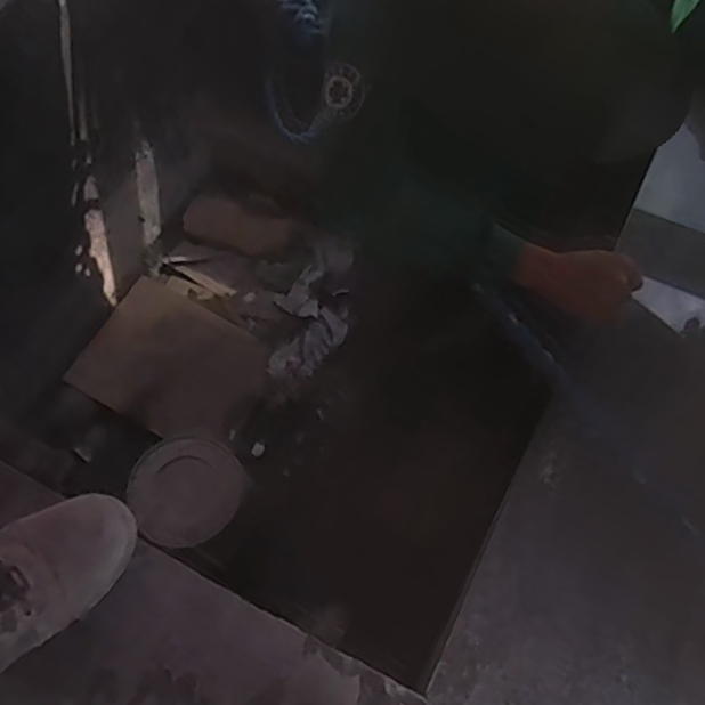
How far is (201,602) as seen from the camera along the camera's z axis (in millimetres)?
678

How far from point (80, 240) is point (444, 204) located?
39.55 inches

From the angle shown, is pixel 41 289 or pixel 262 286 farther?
pixel 262 286

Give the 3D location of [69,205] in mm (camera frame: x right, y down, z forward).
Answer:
(-701, -363, 1689)

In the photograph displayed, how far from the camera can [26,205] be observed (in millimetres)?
1545

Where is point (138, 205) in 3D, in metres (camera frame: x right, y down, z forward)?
(-0.618, -0.424, 1.974)

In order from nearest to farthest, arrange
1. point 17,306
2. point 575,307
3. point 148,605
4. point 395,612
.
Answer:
1. point 148,605
2. point 575,307
3. point 17,306
4. point 395,612

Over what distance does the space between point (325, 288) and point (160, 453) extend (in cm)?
74.3

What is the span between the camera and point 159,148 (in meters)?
1.959

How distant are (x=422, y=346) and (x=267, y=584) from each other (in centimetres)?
83.5

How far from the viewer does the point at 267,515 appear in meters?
2.009

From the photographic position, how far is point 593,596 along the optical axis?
68.4cm

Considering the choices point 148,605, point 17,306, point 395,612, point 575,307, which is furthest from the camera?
point 395,612

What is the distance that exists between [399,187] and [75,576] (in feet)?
5.228

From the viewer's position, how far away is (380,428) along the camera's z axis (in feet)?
6.619

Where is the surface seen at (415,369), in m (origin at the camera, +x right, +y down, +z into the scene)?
(0.185, 0.048, 1.996)

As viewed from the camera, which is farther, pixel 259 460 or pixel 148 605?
pixel 259 460

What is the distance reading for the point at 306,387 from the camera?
204.1 cm

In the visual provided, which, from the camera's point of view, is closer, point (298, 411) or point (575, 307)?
point (575, 307)

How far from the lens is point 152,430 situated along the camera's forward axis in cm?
202.6

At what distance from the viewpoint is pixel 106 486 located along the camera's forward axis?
199.8 centimetres

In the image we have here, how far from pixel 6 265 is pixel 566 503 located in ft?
4.443

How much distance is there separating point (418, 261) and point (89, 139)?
0.934 metres
